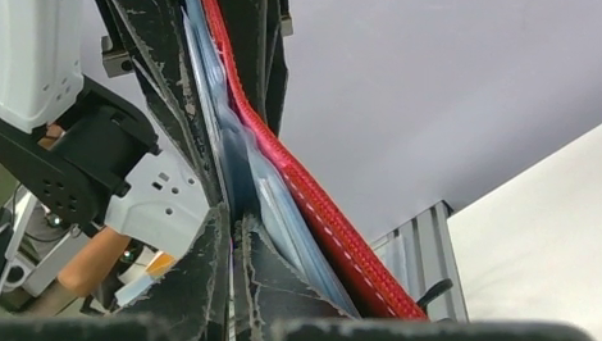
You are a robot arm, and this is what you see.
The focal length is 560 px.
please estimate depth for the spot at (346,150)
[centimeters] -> 73.4 cm
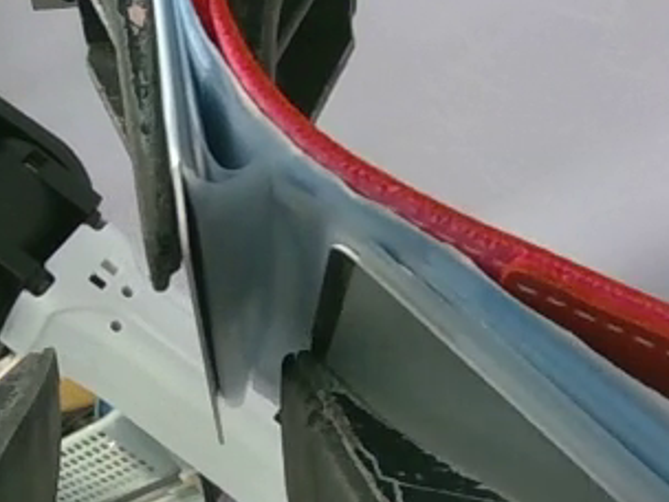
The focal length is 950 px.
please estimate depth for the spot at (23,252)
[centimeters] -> 40.2 cm
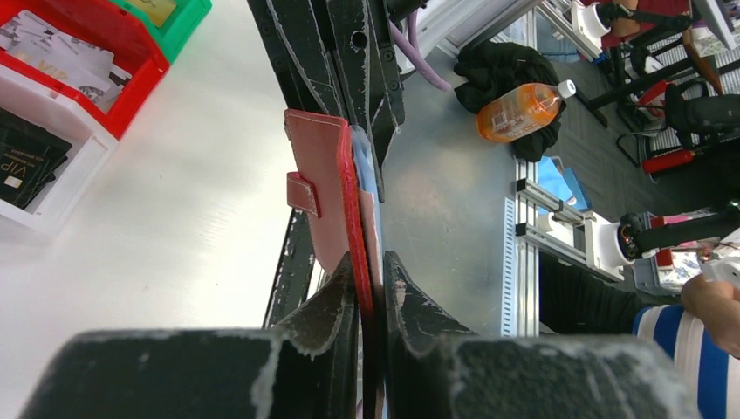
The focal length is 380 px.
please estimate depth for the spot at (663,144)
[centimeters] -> 385.2 cm
